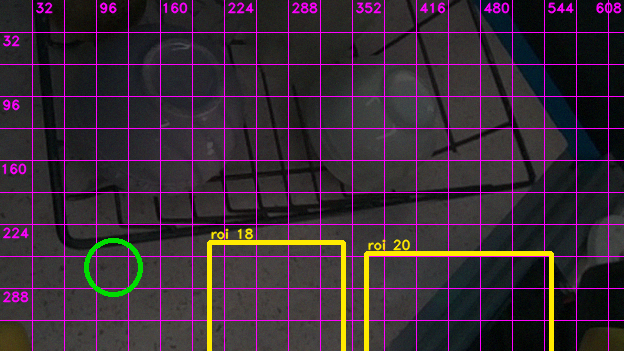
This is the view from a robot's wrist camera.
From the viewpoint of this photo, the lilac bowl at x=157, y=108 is thirty-one centimetres away.
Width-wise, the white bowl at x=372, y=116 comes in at ten centimetres.
